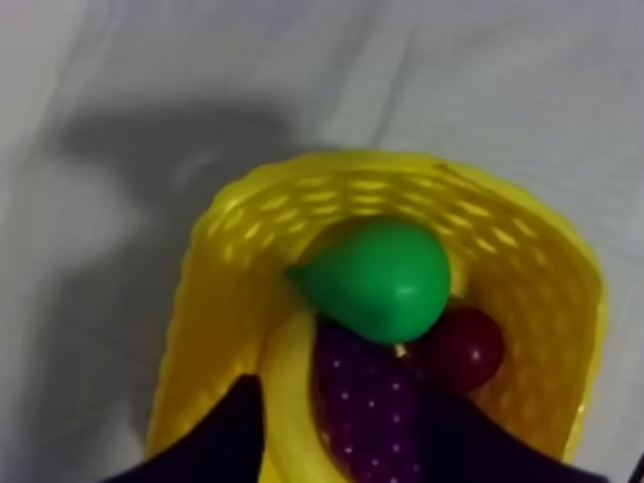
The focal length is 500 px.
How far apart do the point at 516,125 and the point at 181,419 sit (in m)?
0.28

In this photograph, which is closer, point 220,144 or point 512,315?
point 512,315

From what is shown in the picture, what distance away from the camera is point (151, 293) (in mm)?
326

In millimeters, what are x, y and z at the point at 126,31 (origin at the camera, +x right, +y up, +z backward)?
(-155, 166, -347)

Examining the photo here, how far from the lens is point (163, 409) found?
212 mm

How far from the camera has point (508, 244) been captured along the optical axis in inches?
9.84

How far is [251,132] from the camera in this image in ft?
1.09

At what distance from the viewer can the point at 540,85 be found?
1.063ft

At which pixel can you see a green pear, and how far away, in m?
(383, 276), 0.262 m

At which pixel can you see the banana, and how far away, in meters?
(287, 398), 0.285 meters

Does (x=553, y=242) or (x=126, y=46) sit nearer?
(x=553, y=242)

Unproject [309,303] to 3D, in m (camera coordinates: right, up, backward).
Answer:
(-0.008, -0.038, -0.303)

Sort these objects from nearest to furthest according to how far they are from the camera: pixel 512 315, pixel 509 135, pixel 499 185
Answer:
pixel 499 185, pixel 512 315, pixel 509 135

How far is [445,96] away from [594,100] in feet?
0.39

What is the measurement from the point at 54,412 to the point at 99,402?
0.144ft

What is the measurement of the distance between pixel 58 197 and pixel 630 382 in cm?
44.3

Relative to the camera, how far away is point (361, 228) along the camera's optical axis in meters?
0.27

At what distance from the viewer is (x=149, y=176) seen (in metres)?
0.33

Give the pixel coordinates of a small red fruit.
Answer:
[468,347]

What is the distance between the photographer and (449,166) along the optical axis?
0.706 ft
